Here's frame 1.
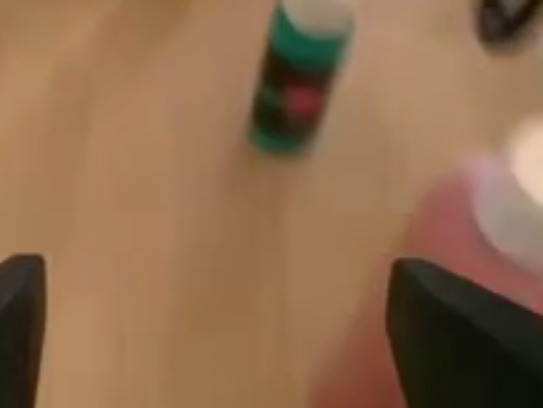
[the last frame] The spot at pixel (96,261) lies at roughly 33.3 cm from the camera.
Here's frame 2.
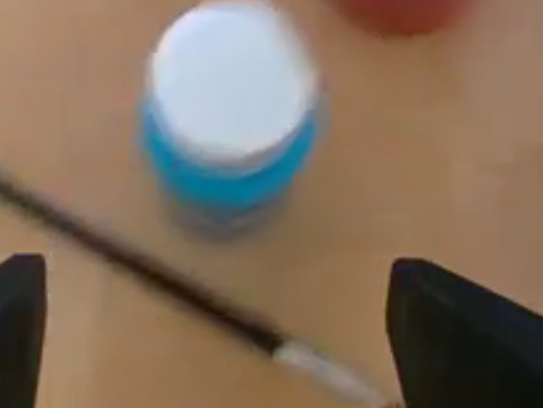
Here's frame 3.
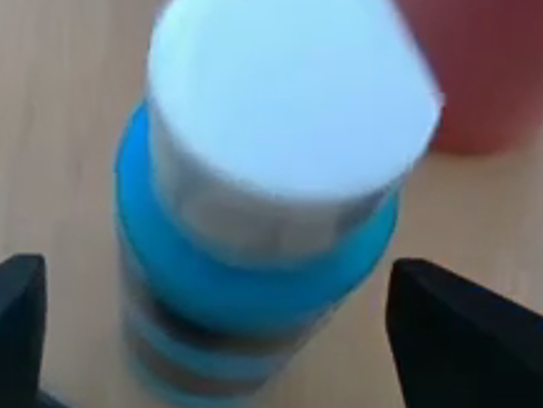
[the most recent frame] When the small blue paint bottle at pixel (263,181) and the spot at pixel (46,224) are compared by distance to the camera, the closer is the small blue paint bottle at pixel (263,181).
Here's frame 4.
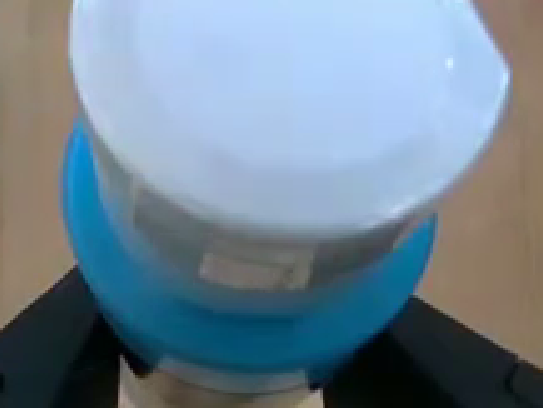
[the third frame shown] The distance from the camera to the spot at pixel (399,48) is 7.5 cm.
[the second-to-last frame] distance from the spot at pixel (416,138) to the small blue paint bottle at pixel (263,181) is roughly 1.4 cm
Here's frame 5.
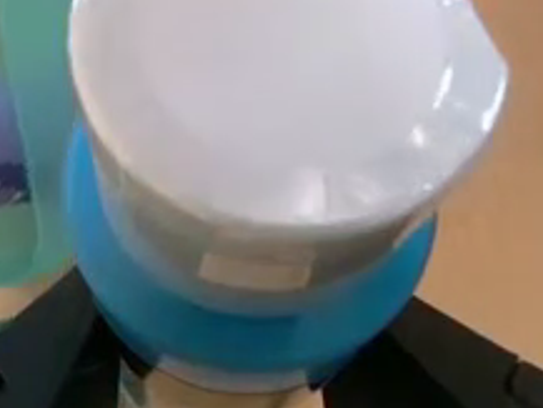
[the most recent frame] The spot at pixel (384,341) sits 8.5 cm from the camera.
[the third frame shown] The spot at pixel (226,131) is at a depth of 6.9 cm.
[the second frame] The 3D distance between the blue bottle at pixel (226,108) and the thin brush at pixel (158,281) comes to 10.3 cm.
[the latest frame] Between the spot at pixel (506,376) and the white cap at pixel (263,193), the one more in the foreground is the white cap at pixel (263,193).
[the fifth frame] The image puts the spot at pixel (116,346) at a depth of 9.1 cm.
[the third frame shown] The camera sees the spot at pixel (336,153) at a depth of 7.0 cm.
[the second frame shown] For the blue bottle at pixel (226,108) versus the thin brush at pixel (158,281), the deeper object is the thin brush.
